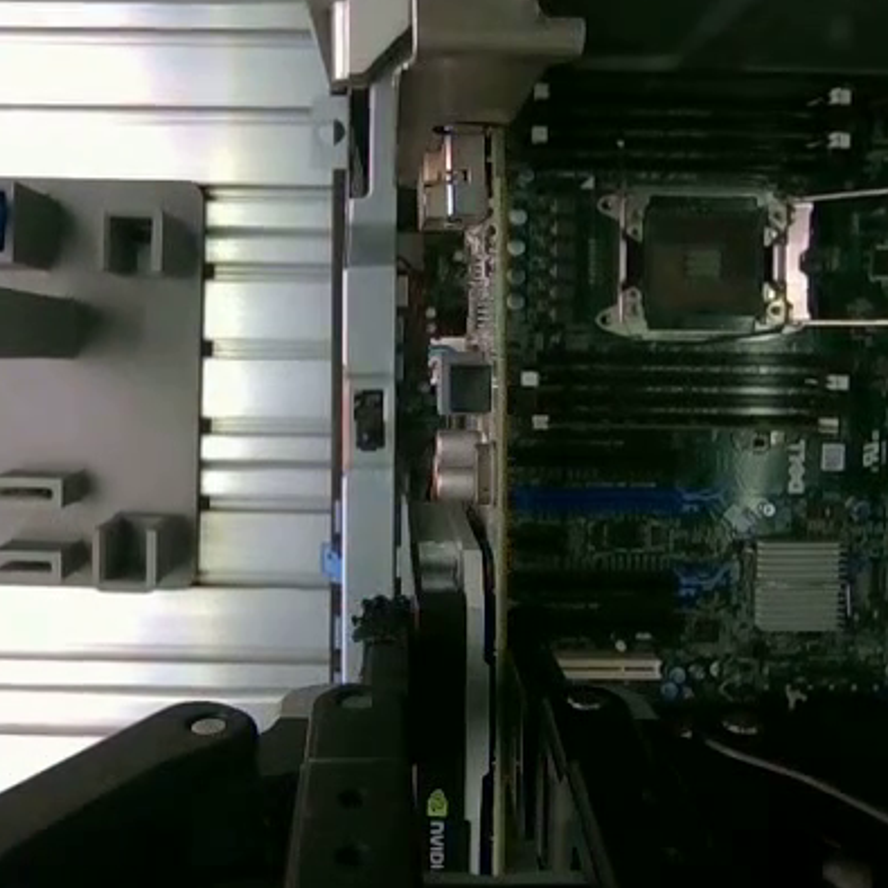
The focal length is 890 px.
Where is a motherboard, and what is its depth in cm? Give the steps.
Location: (740, 271)
Edges: (732, 698), (744, 85)
Span in the image = √((744 - 732)² + (698 - 85)²) = 613 px
True span ≈ 30.3 cm
Depth = focal length · true span / span in the image = 890 · 30.3 / 613 = 44.0 cm
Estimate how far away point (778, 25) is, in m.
0.37
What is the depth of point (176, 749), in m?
0.09
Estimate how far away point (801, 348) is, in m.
0.43
